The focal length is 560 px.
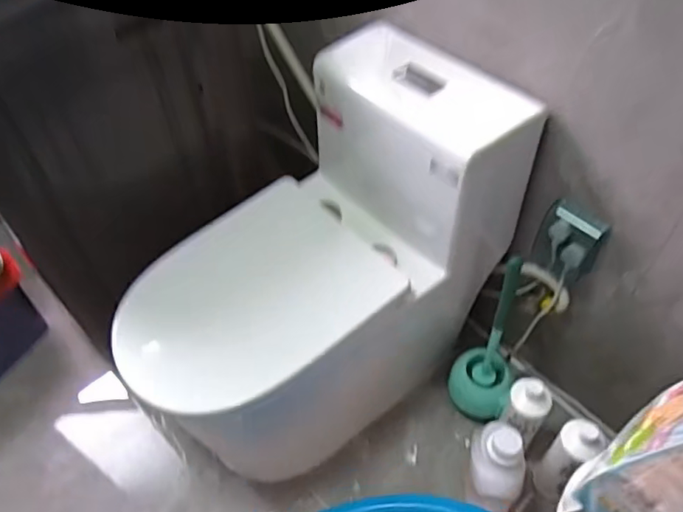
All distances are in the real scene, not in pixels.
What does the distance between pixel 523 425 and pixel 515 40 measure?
2.203 feet

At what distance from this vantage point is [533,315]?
3.660 ft

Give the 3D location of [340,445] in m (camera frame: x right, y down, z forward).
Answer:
(-0.002, 0.404, 1.193)

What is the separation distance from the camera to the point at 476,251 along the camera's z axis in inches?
42.93

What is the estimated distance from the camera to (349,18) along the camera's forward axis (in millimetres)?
1216

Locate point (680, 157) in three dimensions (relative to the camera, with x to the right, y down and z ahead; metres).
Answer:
(0.460, -0.134, 0.759)

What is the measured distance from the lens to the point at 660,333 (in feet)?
3.165

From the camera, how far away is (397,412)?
124.0cm

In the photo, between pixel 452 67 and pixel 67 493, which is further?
pixel 67 493

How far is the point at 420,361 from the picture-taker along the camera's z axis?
1.223 meters

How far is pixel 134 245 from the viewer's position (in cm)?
108.7

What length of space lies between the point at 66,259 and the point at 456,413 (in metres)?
0.871

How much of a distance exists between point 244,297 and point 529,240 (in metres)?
0.553

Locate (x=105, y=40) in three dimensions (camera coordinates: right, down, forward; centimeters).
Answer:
(-36.2, -33.0, 86.0)

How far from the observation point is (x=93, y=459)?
118.6 cm

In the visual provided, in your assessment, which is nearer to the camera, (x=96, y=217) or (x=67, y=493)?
(x=96, y=217)

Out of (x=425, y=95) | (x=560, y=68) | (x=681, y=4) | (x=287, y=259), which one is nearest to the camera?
(x=681, y=4)

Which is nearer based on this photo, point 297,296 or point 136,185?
point 136,185

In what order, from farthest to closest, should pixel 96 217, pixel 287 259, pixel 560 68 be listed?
pixel 287 259
pixel 96 217
pixel 560 68

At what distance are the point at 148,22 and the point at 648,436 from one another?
907 millimetres

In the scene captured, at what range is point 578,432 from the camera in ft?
3.151

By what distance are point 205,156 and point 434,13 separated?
49.0 centimetres

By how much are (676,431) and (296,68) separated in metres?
0.927
